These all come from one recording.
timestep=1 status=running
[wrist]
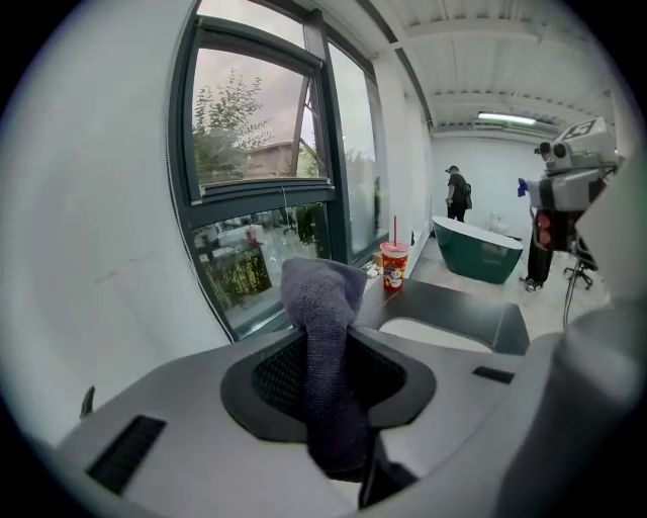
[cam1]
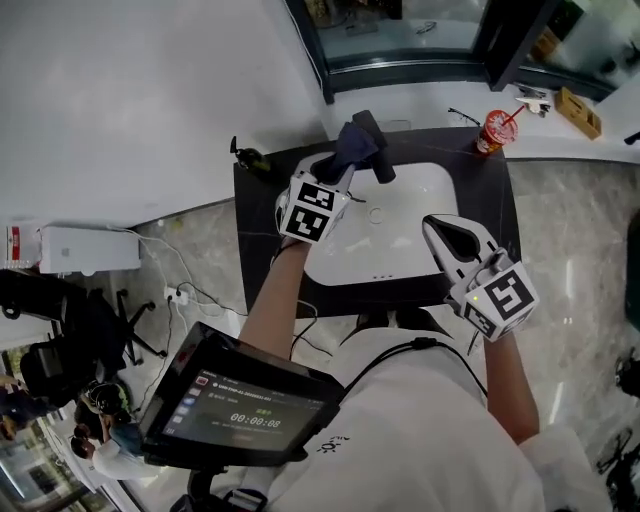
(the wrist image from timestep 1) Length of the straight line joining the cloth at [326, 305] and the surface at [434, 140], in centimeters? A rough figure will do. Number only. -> 485
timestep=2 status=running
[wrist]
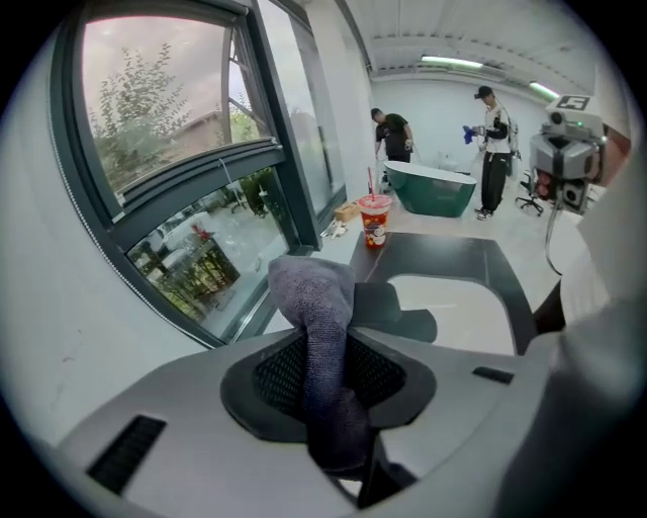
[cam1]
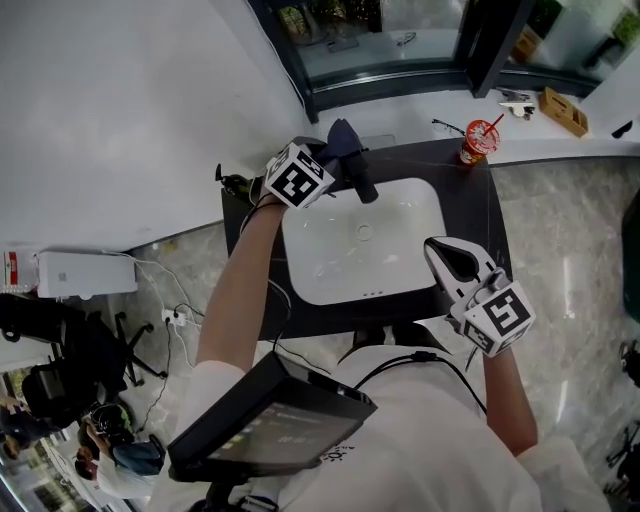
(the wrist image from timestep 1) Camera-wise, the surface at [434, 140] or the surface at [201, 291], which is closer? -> surface at [201, 291]
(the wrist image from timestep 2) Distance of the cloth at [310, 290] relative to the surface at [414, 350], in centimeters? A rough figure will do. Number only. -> 8
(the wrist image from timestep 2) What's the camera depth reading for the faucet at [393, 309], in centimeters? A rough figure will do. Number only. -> 12
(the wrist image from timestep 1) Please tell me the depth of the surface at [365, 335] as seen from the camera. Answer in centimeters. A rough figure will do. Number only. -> 9
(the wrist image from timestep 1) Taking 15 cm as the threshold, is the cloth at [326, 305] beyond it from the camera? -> No.
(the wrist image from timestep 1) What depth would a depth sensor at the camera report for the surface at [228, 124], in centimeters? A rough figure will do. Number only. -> 44
